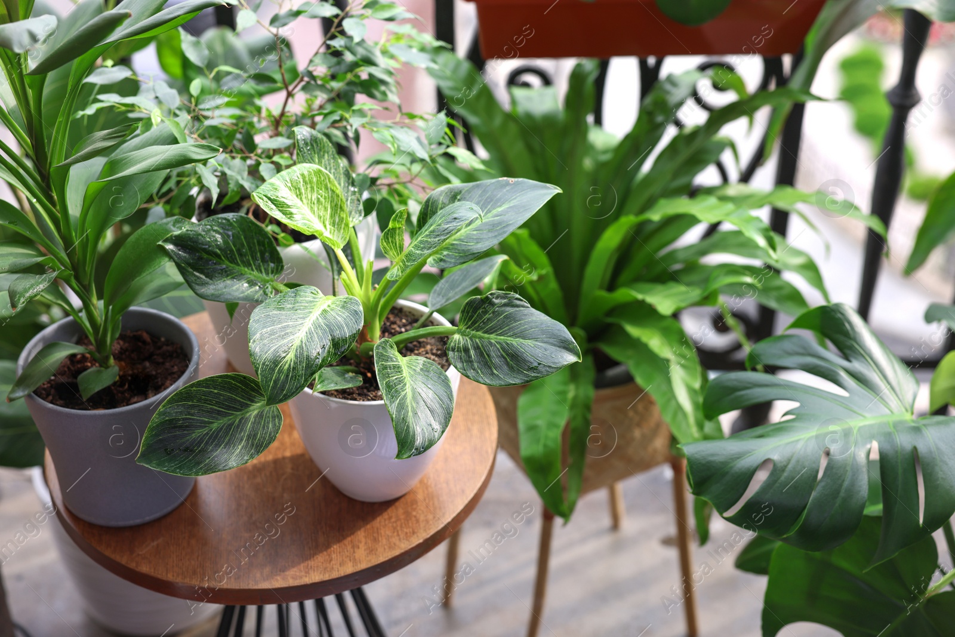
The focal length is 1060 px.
- Let's figure out how wide the gray plant pot at (112, 437) is.
- roughly 6.1 inches
- What would you say the width of the wooden round table at (293, 519) is?
- roughly 12.1 inches
- will need to grip the white ceramic pot at (363, 440), how wide is it
- roughly 5.8 inches
- How far off is the gray plant pot at (112, 437) from whoever took this picture?
- roughly 29.5 inches
- What's the range from the camera to the wooden round table at (293, 519)?
- roughly 32.2 inches
- Estimate the real-world distance between the white ceramic pot at (363, 440) and the gray plant pot at (112, 437).
- roughly 6.9 inches
